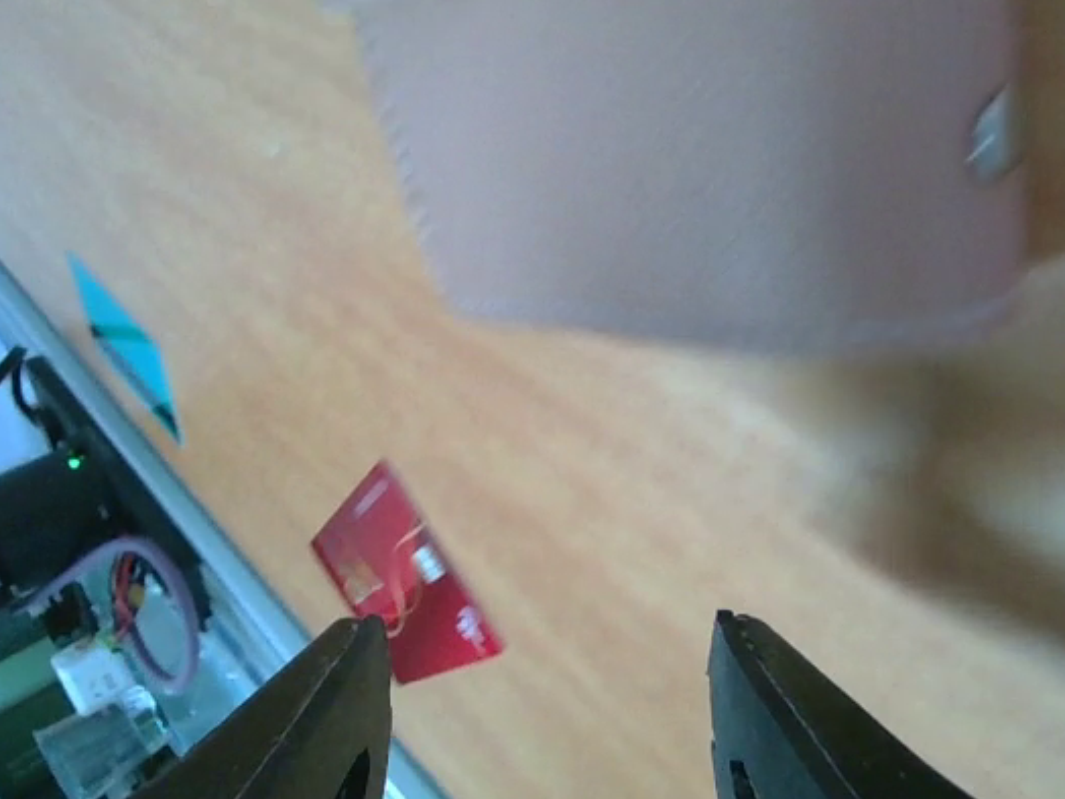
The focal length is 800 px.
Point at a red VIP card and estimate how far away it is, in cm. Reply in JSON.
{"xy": [377, 547], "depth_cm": 21.7}
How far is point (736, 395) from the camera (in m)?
0.10
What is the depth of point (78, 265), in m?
0.33
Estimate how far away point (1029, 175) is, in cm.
7.0
